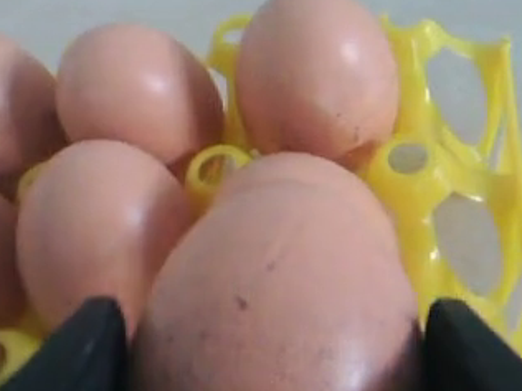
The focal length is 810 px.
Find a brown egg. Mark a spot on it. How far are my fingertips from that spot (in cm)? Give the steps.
Where the fingertips would meet: at (276, 356), depth ≈ 12.0 cm
Brown egg: at (278, 357), depth ≈ 9.6 cm
Ahead = object depth - fingertip depth = 9.6 - 12.0 = -2.4 cm
Right of the fingertips ≈ 0.0 cm
Down from the fingertips ≈ -0.6 cm
Total distance = √(ahead² + right² + down²) = √((-2.4)² + 0.0² + (-0.6)²) = 2.5 cm
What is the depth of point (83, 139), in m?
0.199
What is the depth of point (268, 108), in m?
0.187
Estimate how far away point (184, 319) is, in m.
0.102
